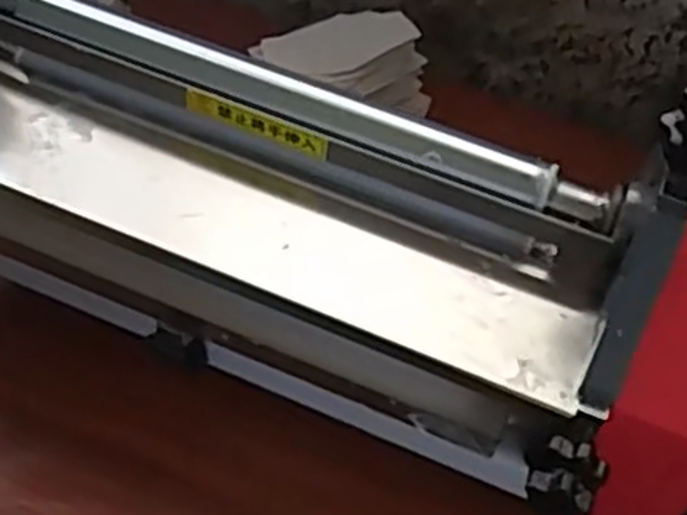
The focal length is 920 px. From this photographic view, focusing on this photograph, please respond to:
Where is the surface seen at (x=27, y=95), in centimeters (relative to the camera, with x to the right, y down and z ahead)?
(-22.7, -11.7, 66.3)

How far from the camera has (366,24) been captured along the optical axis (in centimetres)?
85.1

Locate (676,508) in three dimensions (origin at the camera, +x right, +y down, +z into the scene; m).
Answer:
(0.204, 0.153, 0.570)

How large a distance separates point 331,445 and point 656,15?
571 millimetres

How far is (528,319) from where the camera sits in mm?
557

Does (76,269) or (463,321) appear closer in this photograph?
(463,321)

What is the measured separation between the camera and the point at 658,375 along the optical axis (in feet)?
1.709

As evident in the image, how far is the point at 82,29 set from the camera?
0.641 metres

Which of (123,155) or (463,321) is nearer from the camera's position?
(463,321)

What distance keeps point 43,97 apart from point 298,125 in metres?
0.202

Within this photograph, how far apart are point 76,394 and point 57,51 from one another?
0.856 feet

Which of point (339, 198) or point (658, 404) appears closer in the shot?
point (658, 404)

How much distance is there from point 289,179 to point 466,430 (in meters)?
0.206

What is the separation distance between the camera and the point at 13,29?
2.115 feet

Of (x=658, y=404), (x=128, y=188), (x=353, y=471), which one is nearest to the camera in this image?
(x=658, y=404)

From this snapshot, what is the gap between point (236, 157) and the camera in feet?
2.093

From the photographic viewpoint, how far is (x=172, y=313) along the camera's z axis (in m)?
0.611

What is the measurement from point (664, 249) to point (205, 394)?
1.216 feet

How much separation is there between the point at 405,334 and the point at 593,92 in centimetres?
60.1

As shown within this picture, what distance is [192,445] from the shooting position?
2.292 ft

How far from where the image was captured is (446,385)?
0.555 m

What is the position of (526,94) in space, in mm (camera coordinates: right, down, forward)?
(215, -192, 1076)

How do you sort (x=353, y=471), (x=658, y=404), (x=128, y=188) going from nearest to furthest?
(x=658, y=404) < (x=128, y=188) < (x=353, y=471)
